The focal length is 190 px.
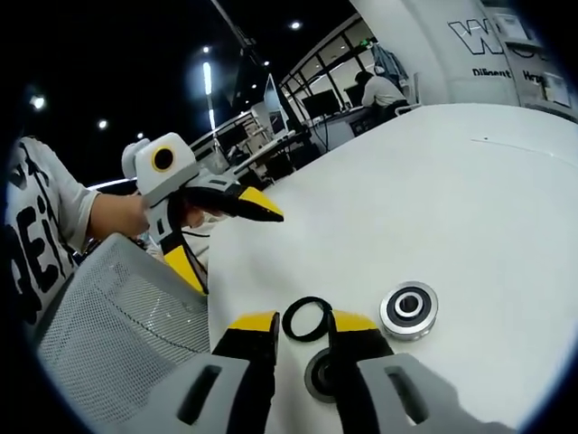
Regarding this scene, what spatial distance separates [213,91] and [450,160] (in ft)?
12.84

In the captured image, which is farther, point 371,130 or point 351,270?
point 371,130

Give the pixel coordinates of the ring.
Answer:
(307,318)

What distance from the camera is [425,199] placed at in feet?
0.65

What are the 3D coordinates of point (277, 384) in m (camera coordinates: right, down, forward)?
(-0.015, 0.124, 0.107)

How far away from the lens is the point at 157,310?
17.7 centimetres

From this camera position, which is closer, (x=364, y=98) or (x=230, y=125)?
(x=364, y=98)

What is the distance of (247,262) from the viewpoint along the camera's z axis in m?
0.28

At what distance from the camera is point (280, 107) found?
0.61 m

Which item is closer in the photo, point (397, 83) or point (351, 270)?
point (351, 270)

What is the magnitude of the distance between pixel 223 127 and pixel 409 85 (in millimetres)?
4414

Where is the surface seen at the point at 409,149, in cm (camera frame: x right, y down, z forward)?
(24.5, -15.9, 34.3)

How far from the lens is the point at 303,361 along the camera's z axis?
0.391ft

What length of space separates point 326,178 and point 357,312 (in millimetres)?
333

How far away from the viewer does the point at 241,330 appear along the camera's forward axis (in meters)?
0.08

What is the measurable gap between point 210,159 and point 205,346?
15.564 ft

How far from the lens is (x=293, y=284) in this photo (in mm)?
199

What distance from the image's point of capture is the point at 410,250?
0.515 feet
